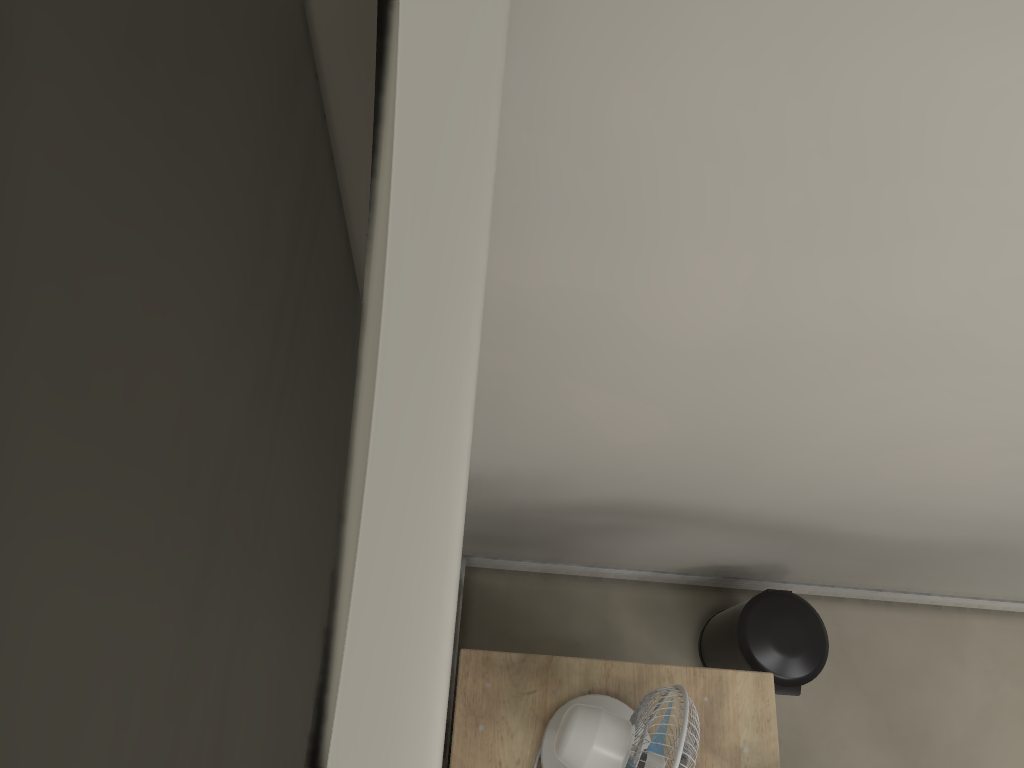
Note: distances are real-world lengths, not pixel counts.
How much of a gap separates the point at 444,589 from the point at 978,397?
4.011 ft

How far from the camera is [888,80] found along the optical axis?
62.4cm

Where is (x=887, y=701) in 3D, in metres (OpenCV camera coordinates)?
(1.154, 0.975, 2.346)

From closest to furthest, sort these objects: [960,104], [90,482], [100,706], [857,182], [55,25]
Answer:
1. [55,25]
2. [90,482]
3. [100,706]
4. [960,104]
5. [857,182]

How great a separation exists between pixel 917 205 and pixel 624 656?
1.88 metres

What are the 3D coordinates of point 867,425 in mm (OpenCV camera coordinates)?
(584, 68, 1254)

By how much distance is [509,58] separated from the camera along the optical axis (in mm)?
629

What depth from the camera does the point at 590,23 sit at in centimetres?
59.3

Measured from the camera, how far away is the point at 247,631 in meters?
0.60

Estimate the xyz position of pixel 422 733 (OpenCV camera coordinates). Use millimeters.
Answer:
(-10, 39, 86)

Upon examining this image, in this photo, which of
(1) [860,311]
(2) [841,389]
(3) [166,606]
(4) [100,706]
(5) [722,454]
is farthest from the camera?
(5) [722,454]

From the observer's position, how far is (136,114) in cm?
34.0

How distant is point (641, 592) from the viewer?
242.7 cm

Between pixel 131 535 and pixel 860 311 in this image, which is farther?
pixel 860 311

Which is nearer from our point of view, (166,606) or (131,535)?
(131,535)

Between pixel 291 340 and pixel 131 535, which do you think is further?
pixel 291 340

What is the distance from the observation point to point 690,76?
63.3cm

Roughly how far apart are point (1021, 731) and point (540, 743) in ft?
5.94

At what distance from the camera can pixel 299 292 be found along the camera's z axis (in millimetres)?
666

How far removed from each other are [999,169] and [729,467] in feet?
2.79

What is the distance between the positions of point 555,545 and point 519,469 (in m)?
0.65

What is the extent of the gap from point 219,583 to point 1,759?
0.24 meters

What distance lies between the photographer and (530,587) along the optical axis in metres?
2.41
